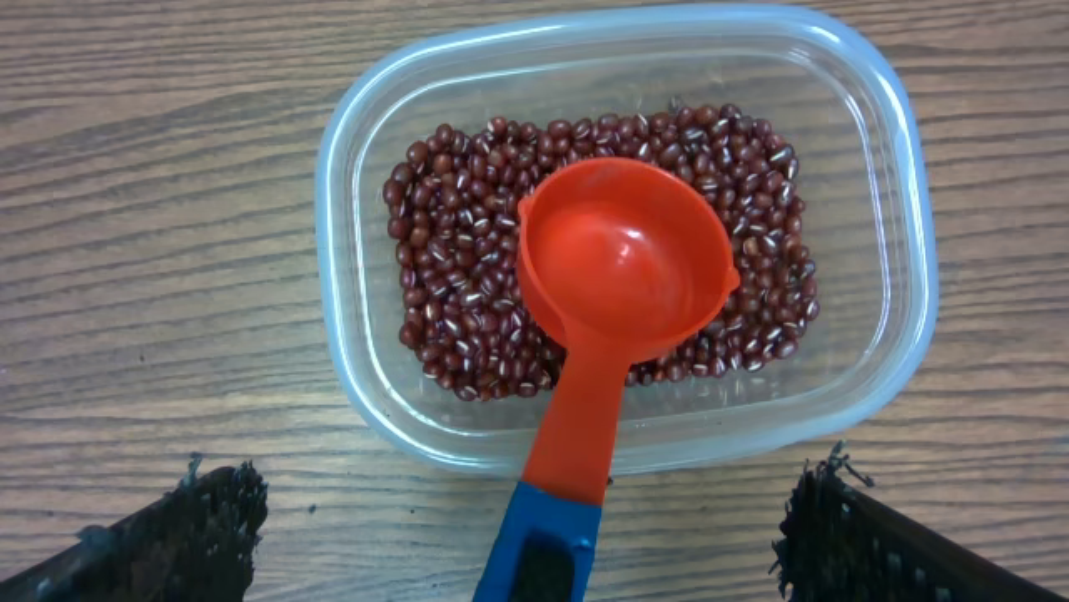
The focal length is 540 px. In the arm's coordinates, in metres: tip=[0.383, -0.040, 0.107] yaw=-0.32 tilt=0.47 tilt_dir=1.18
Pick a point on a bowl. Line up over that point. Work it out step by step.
Bowl: pixel (774, 59)
Where the gripper would land: (524, 450)
Gap right in the image ≈ 0.070 m
Gap up in the image ≈ 0.104 m
Image right, in the arm's axes = (cos(yaw), sin(yaw)) = (cos(-0.32), sin(-0.32)) = (0.949, -0.315)
Image up, in the arm's axes = (-sin(yaw), cos(yaw)) = (0.315, 0.949)
Move = gap right * image right + gap up * image up = 0.070 * (0.949, -0.315) + 0.104 * (0.315, 0.949) = (0.099, 0.077) m
Goal = tip + move = (0.383, -0.040) + (0.099, 0.077) = (0.482, 0.037) m
Distance to move = sqrt(0.099^2 + 0.077^2) = 0.125 m
Lined up before moving (within 0.02 m)? 0.125 >= 0.02, so no
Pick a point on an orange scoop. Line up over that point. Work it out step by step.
Orange scoop: pixel (628, 276)
Where the gripper would land: (524, 450)
Gap right in the image ≈ 0.035 m
Gap up in the image ≈ 0.045 m
Image right, in the arm's axes = (cos(yaw), sin(yaw)) = (cos(-0.32), sin(-0.32)) = (0.949, -0.315)
Image up, in the arm's axes = (-sin(yaw), cos(yaw)) = (0.315, 0.949)
Move = gap right * image right + gap up * image up = 0.035 * (0.949, -0.315) + 0.045 * (0.315, 0.949) = (0.047, 0.032) m
Goal = tip + move = (0.383, -0.040) + (0.047, 0.032) = (0.430, -0.008) m
Distance to move = sqrt(0.047^2 + 0.032^2) = 0.057 m
Lined up before moving (within 0.02 m)? 0.057 >= 0.02, so no
